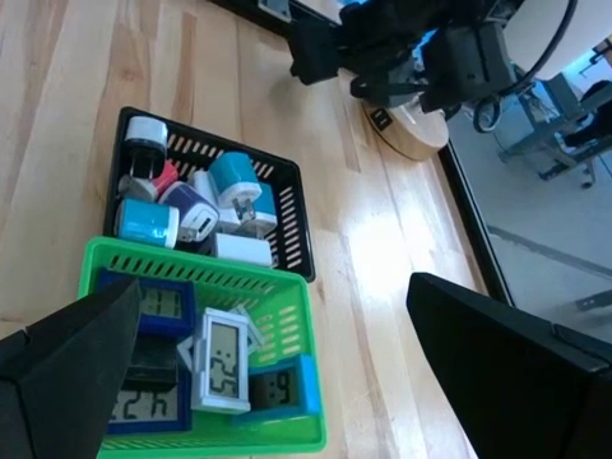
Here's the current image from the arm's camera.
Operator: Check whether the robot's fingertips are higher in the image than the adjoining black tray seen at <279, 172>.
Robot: no
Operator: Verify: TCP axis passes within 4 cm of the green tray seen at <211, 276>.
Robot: no
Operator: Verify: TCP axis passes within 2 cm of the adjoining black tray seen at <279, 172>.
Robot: no
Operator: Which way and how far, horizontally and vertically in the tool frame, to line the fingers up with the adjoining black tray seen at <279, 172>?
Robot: 1.8 cm to the right and 2.7 cm down
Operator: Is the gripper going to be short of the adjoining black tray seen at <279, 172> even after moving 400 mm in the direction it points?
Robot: no
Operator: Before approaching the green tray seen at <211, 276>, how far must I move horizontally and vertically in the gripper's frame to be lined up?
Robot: 3.4 cm to the left and 7.1 cm down
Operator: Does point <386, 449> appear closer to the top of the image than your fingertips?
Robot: no
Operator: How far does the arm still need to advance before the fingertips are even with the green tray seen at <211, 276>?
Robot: 15.1 cm
